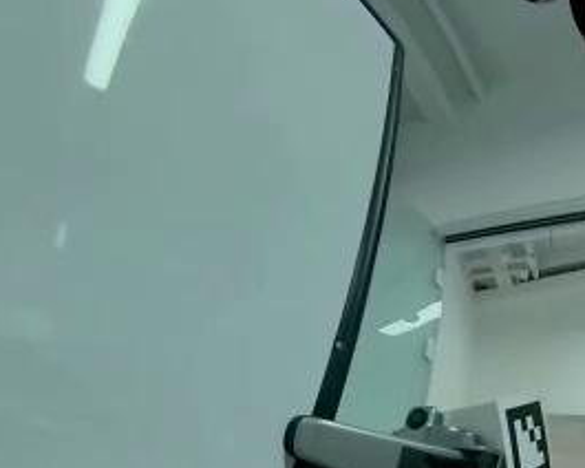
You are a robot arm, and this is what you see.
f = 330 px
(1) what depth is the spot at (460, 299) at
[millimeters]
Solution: Approximately 2511 mm.
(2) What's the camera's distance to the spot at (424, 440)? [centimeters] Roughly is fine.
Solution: Around 20 cm.
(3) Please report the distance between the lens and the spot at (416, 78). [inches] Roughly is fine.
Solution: Roughly 77 in from the viewpoint.
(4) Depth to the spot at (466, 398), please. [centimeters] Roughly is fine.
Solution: The camera is 242 cm from the spot at (466, 398).
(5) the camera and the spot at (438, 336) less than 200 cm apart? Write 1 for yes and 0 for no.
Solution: 1
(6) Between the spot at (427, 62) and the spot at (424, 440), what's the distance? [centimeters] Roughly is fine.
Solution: Straight line: 213 cm.
